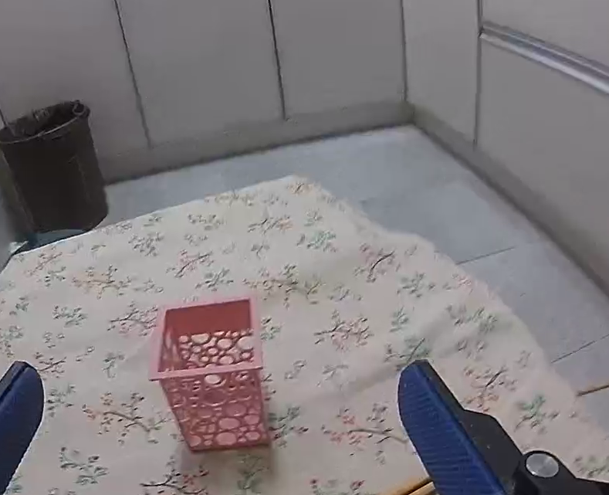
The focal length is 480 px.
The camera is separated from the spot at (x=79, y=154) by 108.4 cm.
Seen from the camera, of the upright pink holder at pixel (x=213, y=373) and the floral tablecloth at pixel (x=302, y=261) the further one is the floral tablecloth.
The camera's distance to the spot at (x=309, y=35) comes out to 131.1 cm.
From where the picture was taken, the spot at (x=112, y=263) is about 58.3 cm away.
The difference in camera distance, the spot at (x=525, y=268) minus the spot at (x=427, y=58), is -35.1 cm.
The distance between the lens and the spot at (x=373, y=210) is 117.6 cm.
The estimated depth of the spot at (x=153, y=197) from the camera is 130.3 cm.
